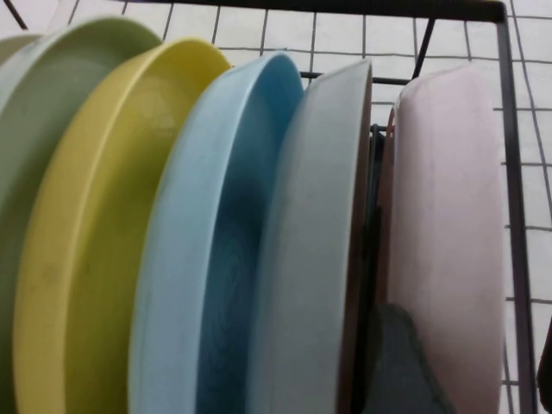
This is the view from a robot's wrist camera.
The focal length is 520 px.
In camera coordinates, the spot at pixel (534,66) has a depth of 42.2 centimeters.
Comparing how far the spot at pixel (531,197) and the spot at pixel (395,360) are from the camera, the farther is the spot at pixel (531,197).
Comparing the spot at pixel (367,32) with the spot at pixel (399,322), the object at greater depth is the spot at pixel (367,32).
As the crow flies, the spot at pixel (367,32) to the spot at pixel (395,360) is 40.9 centimeters.
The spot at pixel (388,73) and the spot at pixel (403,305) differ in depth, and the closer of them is the spot at pixel (403,305).
